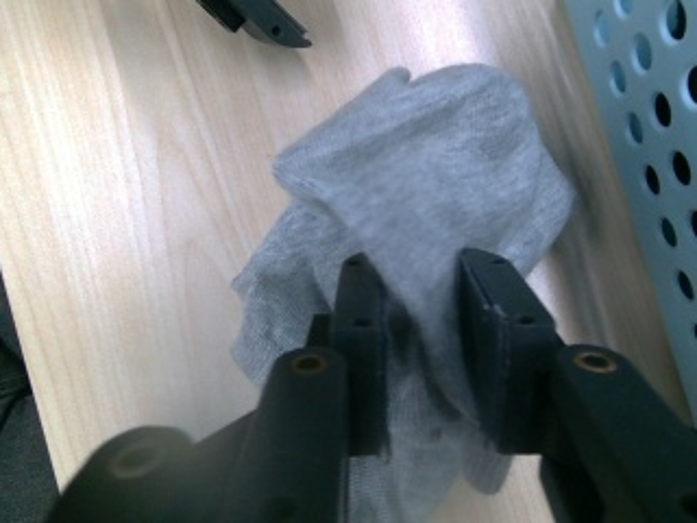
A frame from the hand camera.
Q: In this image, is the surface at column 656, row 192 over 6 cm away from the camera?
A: yes
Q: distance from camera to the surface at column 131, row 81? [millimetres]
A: approx. 173 mm
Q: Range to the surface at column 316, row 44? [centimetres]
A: approx. 16.3 cm
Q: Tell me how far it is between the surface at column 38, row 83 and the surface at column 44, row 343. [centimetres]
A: approx. 9.3 cm
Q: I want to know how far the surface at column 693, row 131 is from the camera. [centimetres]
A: approx. 9.9 cm
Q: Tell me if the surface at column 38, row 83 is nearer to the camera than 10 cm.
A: no
